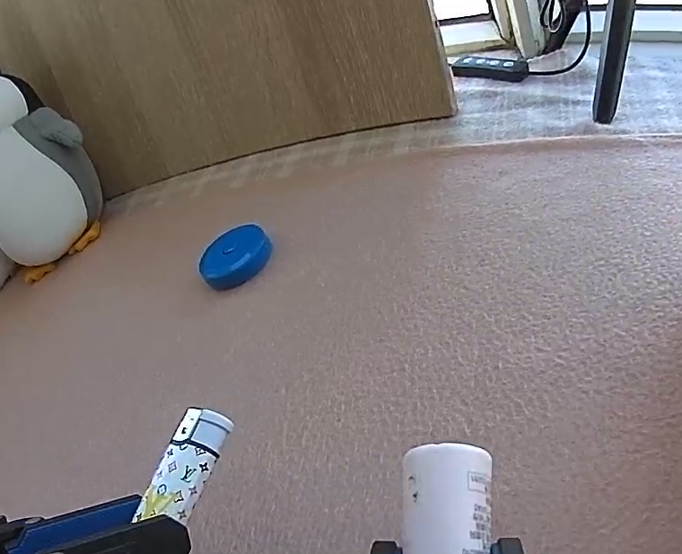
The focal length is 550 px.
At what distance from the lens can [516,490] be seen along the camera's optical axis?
19.1 centimetres

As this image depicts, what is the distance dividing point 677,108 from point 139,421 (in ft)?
1.36

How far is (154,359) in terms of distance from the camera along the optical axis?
34.1 cm

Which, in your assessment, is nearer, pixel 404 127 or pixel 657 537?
pixel 657 537

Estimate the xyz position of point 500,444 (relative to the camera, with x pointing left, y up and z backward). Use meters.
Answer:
(-0.064, -0.066, -0.208)

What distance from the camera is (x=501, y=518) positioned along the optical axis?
7.31 inches

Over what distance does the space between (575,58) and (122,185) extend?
1.498 feet

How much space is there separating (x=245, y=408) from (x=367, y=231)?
0.430 ft

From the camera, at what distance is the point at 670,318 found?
0.711ft

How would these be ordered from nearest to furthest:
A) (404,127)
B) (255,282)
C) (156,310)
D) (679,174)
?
(679,174) → (255,282) → (156,310) → (404,127)

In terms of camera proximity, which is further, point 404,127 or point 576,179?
point 404,127

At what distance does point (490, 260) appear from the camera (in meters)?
0.28

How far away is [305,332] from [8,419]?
27.6 cm

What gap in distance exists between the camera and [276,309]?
322 millimetres

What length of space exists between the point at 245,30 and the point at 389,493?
37.7 cm

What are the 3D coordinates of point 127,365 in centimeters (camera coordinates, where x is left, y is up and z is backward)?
(14.4, -5.2, -35.0)

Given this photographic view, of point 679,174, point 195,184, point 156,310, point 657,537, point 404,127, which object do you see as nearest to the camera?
point 657,537

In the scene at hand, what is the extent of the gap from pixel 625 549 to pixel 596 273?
0.14 metres

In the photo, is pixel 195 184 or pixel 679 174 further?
pixel 195 184

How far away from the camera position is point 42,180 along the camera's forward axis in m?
0.48

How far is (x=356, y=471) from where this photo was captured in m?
0.23

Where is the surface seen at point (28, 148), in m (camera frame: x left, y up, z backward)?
(0.301, 0.139, -0.464)

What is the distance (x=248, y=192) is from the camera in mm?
446
